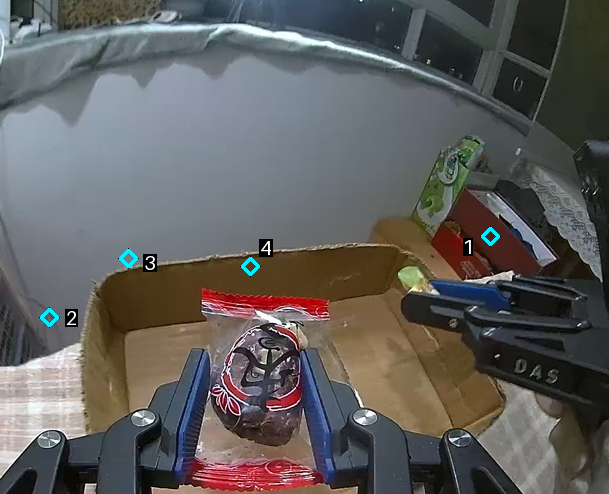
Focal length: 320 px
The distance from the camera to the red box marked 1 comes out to 731mm.
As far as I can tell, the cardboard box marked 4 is 222mm from the camera.
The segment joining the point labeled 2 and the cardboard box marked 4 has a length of 730mm.
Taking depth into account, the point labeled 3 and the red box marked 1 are 872mm apart.
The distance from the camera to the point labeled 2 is 606mm.
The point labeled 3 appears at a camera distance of 620mm.
